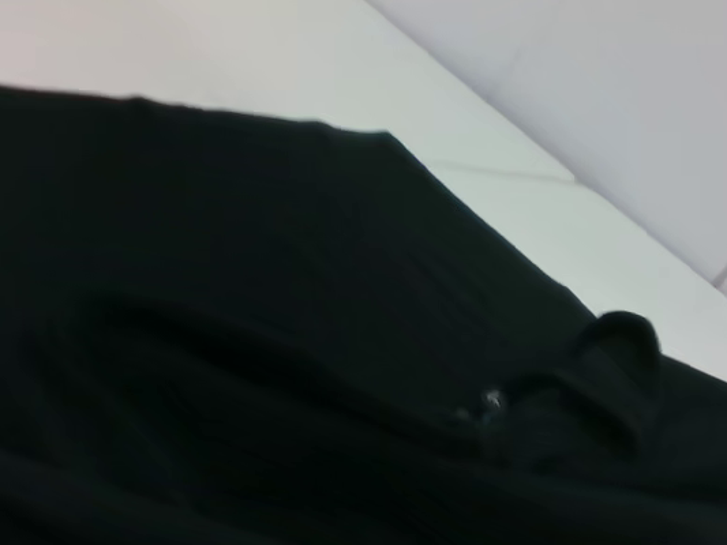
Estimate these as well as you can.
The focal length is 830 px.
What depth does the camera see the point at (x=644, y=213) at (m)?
I'd estimate 1.016 meters.

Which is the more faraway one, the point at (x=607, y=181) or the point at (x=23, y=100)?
The point at (x=607, y=181) sits farther back.

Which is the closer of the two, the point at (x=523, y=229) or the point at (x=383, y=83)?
Going with the point at (x=523, y=229).

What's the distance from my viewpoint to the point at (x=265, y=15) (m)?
The point at (x=265, y=15) sits about 0.874 meters away.

